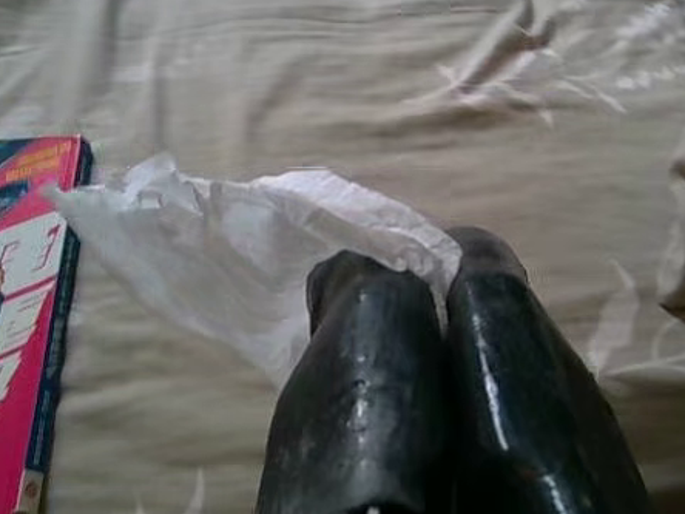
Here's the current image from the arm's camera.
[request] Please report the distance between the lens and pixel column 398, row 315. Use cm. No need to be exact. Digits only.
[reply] 7
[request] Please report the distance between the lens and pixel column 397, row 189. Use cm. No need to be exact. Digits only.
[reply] 40
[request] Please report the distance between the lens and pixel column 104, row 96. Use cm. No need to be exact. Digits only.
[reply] 43
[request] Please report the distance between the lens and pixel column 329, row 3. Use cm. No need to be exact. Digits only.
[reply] 49
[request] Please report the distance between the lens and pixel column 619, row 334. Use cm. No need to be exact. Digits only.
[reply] 35
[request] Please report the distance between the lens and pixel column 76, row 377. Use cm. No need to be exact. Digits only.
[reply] 32
